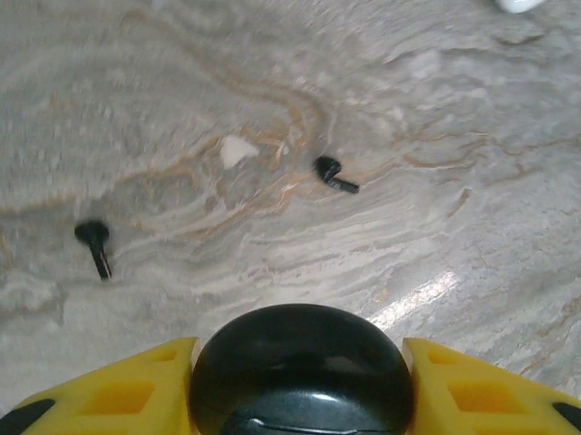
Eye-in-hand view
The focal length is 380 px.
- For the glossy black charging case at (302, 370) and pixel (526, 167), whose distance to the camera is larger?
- pixel (526, 167)
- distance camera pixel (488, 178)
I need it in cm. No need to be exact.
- ~25 centimetres
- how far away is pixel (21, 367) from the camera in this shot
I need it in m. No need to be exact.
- ~0.20 metres
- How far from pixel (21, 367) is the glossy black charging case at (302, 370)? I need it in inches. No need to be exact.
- ~8 inches
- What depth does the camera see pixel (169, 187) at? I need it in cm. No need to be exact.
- ~21 centimetres
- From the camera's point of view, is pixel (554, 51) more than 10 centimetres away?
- yes
